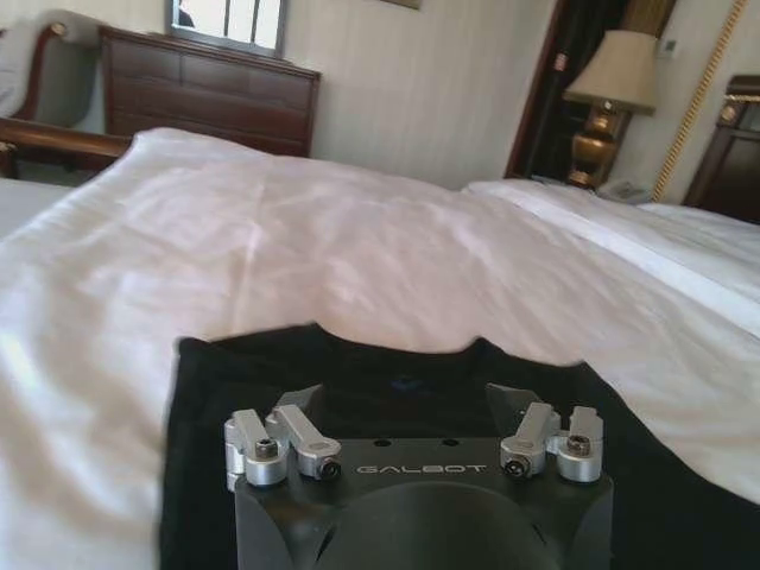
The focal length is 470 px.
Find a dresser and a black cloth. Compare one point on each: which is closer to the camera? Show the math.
Dresser: at (254, 101), depth ≈ 269.1 cm
Black cloth: at (677, 521), depth ≈ 33.9 cm
Depths: 33.9 < 269.1
Closer to the camera: black cloth
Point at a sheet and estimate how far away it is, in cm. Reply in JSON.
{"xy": [207, 238], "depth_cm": 64.2}
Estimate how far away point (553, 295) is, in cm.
72.3
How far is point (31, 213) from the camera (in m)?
1.038
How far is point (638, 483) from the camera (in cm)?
37.0
